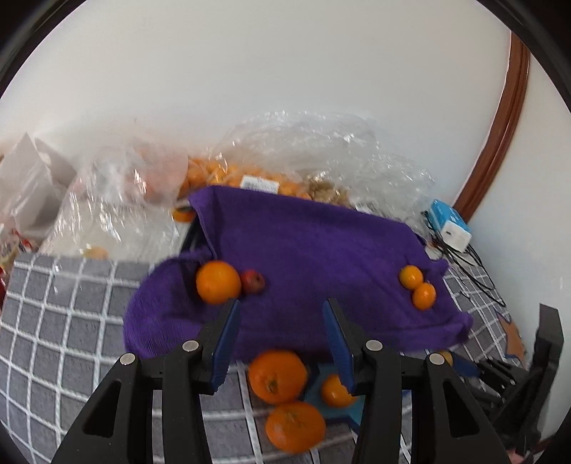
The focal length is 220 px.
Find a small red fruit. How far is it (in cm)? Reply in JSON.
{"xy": [252, 281], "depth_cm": 19.8}
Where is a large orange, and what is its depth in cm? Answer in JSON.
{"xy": [276, 374], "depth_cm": 12.9}
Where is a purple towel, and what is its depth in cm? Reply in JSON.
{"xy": [314, 252], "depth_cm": 27.7}
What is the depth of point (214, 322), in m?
0.091
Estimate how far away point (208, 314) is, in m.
0.177
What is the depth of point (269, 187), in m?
0.315
